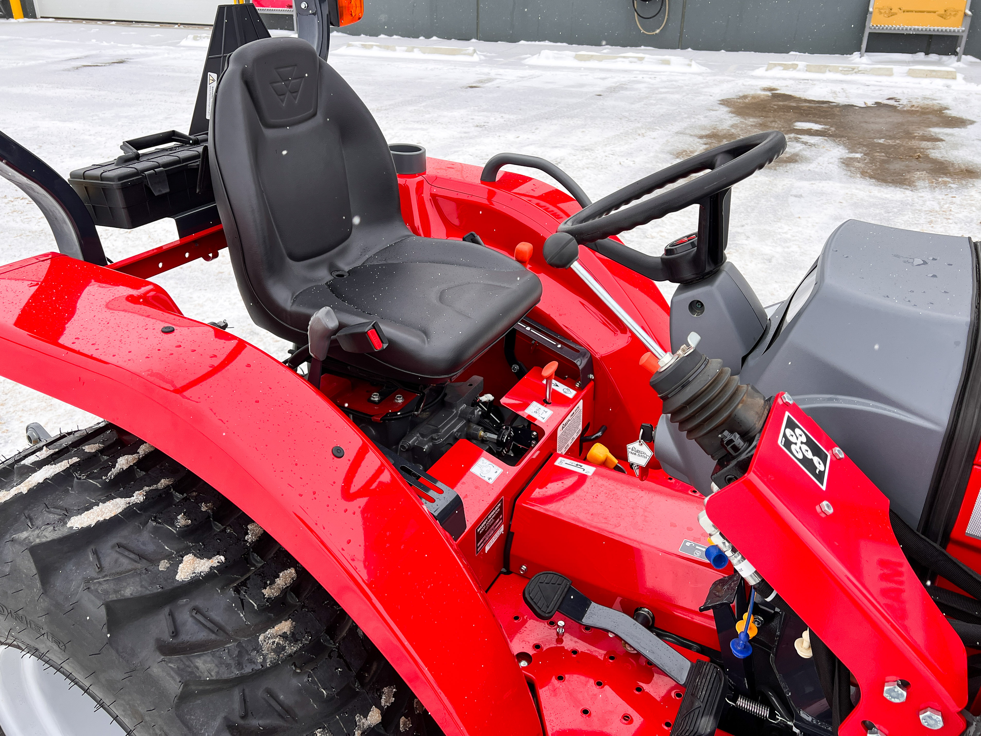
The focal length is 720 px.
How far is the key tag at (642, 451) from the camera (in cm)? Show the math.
Edge pixels: (643, 423), (642, 479)
True size ≈ 12.3 cm
Size in the image = √((643 − 642)² + (479 − 423)²) = 56 px
Depth = focal length × true size ÷ size in the image = 720 × 12.3 ÷ 56 = 158.1 cm
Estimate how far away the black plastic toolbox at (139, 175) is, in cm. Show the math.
Edge pixels: (68, 182), (207, 139)
True size ≈ 29.6 cm
Size in the image = √((207 − 68)² + (182 − 139)²) = 145 px
Depth = focal length × true size ÷ size in the image = 720 × 29.6 ÷ 145 = 147.0 cm
